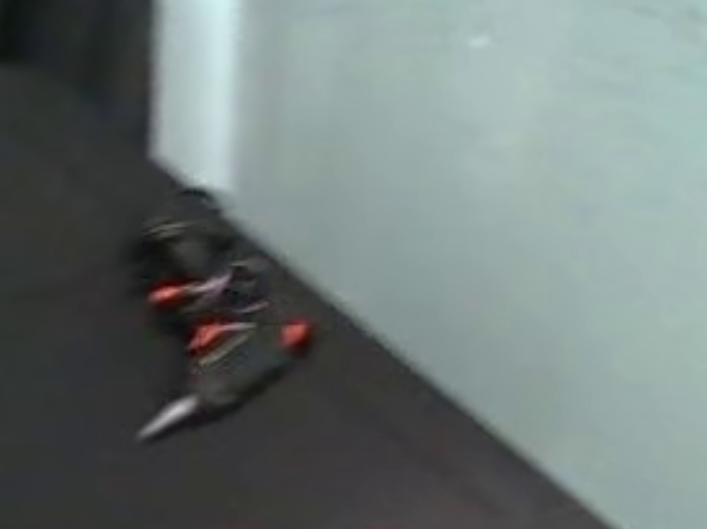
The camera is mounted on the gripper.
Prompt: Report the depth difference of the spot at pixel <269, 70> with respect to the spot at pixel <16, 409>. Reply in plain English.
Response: Taking the spot at pixel <16, 409> as the reference, the spot at pixel <269, 70> is farther away by 61.4 cm.

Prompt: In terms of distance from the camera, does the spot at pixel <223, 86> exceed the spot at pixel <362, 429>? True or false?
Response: True

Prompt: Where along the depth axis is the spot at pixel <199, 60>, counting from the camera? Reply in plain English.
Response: The spot at pixel <199, 60> lies at roughly 109.6 cm from the camera.

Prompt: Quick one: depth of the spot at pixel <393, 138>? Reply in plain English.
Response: The depth of the spot at pixel <393, 138> is 93.6 cm.

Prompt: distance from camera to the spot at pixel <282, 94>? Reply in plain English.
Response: The spot at pixel <282, 94> has a depth from the camera of 105.4 cm.

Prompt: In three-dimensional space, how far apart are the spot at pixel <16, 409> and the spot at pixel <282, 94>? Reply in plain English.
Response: The distance from the spot at pixel <16, 409> to the spot at pixel <282, 94> is 65.5 cm.

